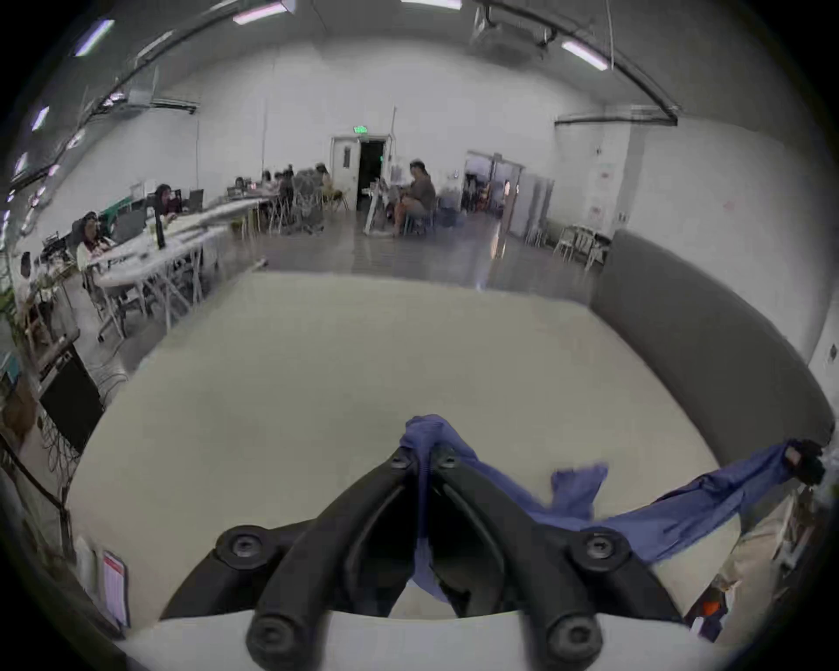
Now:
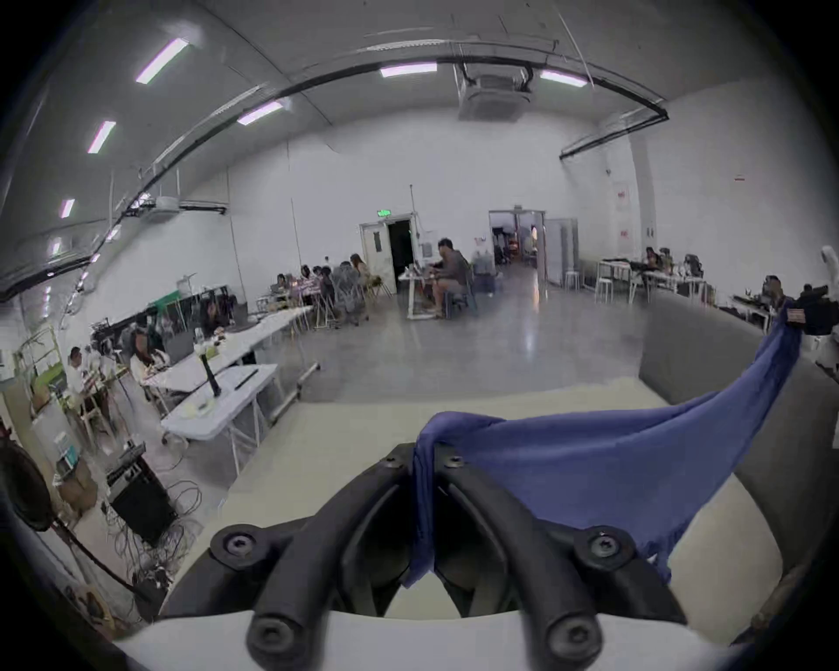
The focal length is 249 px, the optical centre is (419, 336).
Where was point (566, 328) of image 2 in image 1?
[520, 272]
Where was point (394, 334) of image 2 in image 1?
[346, 246]
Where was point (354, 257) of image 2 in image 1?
[320, 166]
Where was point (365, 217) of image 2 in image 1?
[339, 131]
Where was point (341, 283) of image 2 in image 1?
[302, 187]
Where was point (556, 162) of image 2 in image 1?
[549, 126]
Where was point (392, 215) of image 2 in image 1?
[368, 133]
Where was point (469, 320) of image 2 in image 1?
[425, 245]
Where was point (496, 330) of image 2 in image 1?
[451, 258]
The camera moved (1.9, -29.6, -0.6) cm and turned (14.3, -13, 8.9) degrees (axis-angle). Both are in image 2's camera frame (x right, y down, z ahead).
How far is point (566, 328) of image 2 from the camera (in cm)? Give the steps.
In image 1: (520, 272)
Lens distortion: too large to triangulate
Depth ≈ 330.8 cm
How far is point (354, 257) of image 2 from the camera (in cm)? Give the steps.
In image 1: (320, 166)
Lens distortion: too large to triangulate
Depth ≈ 519.5 cm
